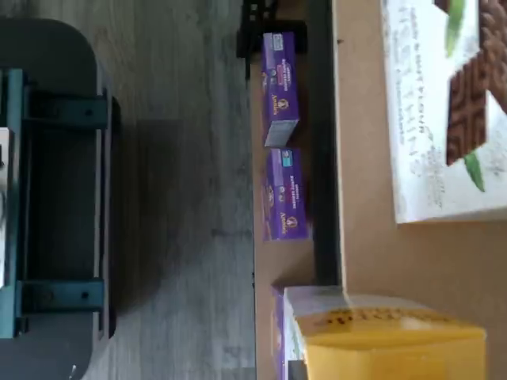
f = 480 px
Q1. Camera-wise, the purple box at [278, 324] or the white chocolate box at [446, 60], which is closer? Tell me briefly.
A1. The nearer one is the white chocolate box.

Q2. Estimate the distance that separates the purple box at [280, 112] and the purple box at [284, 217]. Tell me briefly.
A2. ~0.161 m

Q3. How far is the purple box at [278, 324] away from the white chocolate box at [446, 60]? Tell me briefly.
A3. Roughly 0.620 m in a straight line.

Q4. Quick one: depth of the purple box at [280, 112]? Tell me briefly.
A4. The purple box at [280, 112] sits about 0.734 m away.

